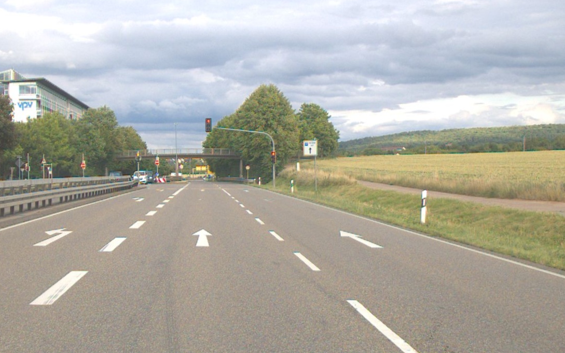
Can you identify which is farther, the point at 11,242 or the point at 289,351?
the point at 11,242

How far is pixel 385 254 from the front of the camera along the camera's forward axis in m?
15.8

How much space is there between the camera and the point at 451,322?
8.71 metres

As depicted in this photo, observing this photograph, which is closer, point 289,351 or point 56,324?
point 289,351

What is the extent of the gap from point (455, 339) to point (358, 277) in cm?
454

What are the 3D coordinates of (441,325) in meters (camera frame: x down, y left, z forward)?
(1.41, -1.56, 8.45)

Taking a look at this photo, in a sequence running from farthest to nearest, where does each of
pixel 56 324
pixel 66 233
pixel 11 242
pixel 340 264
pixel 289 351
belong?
1. pixel 66 233
2. pixel 11 242
3. pixel 340 264
4. pixel 56 324
5. pixel 289 351

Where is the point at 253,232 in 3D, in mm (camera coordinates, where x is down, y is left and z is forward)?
(1336, 739, 21039)

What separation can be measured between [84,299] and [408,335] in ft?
12.8

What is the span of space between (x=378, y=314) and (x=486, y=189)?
114 feet

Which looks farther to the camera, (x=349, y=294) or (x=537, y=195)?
(x=537, y=195)

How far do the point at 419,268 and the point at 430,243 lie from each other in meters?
4.92

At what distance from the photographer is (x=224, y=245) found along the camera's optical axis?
17.0 metres

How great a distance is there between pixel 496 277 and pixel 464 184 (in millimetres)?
35335

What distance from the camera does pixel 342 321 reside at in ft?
28.2

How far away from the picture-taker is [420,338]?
786 cm

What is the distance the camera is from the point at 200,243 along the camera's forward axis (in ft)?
56.7

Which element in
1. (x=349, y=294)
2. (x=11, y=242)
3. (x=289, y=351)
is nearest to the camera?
(x=289, y=351)

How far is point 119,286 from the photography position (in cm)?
1085

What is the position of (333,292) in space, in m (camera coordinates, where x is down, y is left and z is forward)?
(1.39, -0.64, 10.65)

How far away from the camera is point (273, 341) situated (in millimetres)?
7464

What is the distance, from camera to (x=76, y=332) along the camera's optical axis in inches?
303

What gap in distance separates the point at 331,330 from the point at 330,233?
503 inches
